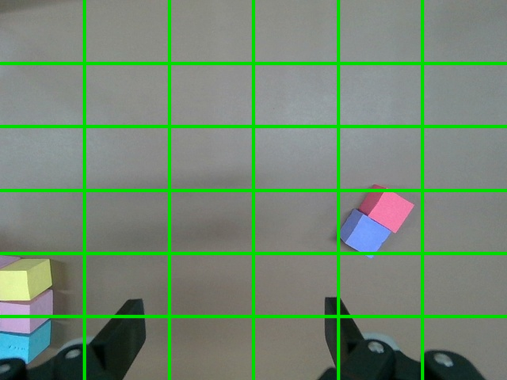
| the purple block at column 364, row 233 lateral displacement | right: 8.2 inches |
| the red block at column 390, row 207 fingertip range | 17.6 inches |
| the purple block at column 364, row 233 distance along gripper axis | 14.6 inches |
